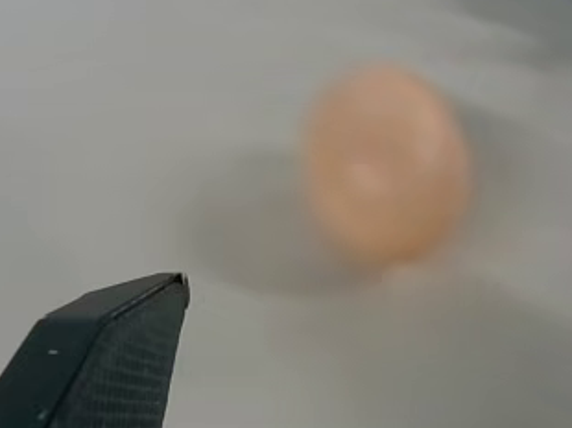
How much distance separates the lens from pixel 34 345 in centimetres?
7.5

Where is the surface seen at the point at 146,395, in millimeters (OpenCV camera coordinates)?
(-17, 22, 89)

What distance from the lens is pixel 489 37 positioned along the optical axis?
0.790 ft

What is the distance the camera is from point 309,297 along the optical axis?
168 millimetres

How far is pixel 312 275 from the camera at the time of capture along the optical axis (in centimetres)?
17.3

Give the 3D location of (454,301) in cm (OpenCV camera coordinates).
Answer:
(3.9, 2.0, 16.4)

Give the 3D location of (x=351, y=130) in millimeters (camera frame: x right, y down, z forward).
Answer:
(15, -19, 167)

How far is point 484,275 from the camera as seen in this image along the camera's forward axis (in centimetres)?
16.9

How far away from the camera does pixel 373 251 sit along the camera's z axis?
0.170 meters

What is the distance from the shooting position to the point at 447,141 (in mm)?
161

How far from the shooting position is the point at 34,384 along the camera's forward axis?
6.9cm

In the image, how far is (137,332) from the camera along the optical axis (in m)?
0.085
